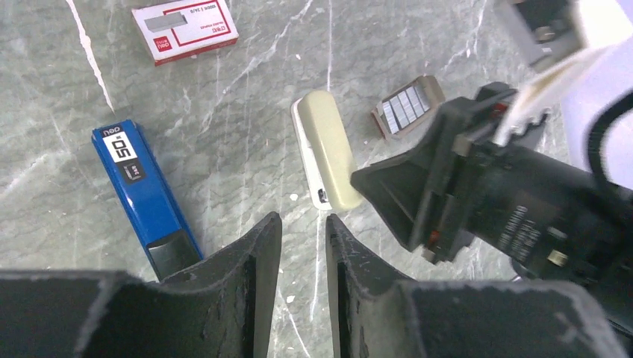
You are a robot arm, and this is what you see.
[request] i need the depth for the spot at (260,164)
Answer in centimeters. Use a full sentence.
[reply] The range from the camera to the spot at (260,164) is 28.6 cm.
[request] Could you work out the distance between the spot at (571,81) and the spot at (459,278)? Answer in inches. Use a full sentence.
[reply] The segment joining the spot at (571,81) and the spot at (459,278) has a length of 12.3 in.
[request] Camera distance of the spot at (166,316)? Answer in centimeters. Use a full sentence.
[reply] The range from the camera to the spot at (166,316) is 4.3 cm.
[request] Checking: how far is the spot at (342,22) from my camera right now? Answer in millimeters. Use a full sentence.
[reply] Measured from the camera, the spot at (342,22) is 324 mm away.
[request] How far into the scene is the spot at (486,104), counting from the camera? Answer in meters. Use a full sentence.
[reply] The distance between the lens and the spot at (486,104) is 0.162 m.
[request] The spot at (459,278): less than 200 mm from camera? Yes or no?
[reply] no
